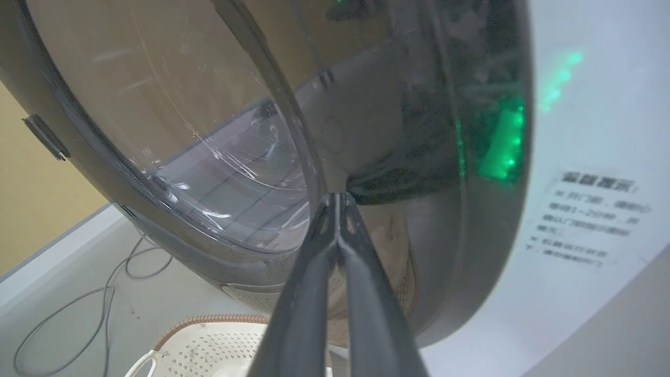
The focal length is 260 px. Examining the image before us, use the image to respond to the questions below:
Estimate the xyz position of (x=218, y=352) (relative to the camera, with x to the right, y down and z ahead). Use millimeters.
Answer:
(-229, 324, 495)

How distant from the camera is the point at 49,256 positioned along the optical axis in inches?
32.11

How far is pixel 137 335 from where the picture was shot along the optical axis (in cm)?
60.1

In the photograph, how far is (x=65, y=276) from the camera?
78.7cm

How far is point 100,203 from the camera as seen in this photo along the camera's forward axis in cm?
91.9

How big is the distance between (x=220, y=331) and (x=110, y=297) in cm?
49.1

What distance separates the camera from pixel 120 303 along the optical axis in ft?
2.22

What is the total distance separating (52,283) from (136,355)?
51.1 centimetres

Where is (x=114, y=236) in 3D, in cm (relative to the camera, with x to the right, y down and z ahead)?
(-78.8, 17.7, 89.3)

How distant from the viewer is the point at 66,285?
2.494 feet

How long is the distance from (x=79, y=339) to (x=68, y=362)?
0.05 m

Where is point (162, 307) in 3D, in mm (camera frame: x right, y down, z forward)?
(-443, 309, 647)

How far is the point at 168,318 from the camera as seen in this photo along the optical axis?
24.37 inches

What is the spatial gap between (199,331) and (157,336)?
0.792 feet

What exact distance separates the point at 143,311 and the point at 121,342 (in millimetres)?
78

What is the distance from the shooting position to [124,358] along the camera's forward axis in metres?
0.56

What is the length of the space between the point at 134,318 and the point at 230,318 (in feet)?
1.34

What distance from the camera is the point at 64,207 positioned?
82.2 cm
